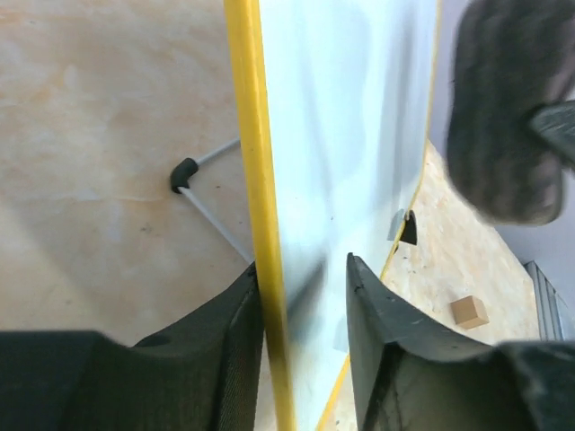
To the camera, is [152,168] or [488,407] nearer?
[488,407]

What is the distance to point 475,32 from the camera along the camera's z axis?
8.18 inches

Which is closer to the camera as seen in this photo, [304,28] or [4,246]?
[304,28]

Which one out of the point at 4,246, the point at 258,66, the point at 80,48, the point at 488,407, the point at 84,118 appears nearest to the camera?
the point at 488,407

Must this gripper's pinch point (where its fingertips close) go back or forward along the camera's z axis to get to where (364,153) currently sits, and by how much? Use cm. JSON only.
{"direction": "forward", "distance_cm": 3.5}

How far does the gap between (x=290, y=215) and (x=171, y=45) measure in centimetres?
25.2

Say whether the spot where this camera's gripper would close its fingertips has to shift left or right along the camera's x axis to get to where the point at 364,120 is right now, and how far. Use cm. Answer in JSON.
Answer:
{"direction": "right", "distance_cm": 2.8}

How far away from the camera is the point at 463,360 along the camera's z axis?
42mm

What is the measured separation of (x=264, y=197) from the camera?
0.102m

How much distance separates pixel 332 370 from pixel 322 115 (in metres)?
0.121

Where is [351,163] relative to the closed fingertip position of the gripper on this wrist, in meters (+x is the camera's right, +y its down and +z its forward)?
(0.021, -0.042, 0.019)

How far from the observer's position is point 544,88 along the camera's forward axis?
19.6 cm

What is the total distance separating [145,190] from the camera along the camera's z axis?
226 millimetres

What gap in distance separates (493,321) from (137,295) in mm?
435

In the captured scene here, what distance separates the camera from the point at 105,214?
0.203 metres

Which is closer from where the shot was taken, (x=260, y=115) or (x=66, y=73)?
(x=260, y=115)

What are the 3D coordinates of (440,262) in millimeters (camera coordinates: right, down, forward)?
(181, 56, 448)

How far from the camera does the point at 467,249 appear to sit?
52.7 centimetres

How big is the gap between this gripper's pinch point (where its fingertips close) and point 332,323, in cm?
3.9

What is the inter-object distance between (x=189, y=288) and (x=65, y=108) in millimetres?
120

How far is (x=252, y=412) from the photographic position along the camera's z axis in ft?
0.368

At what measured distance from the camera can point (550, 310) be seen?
656mm

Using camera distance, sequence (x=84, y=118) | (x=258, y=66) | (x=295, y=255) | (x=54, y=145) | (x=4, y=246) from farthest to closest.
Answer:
(x=84, y=118) > (x=54, y=145) > (x=4, y=246) > (x=295, y=255) > (x=258, y=66)

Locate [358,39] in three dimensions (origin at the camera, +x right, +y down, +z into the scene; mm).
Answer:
(29, -70, 153)

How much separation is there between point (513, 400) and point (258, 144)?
0.075 metres

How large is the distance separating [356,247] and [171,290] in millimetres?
99

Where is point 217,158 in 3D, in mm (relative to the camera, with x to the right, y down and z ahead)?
(-49, -41, 280)
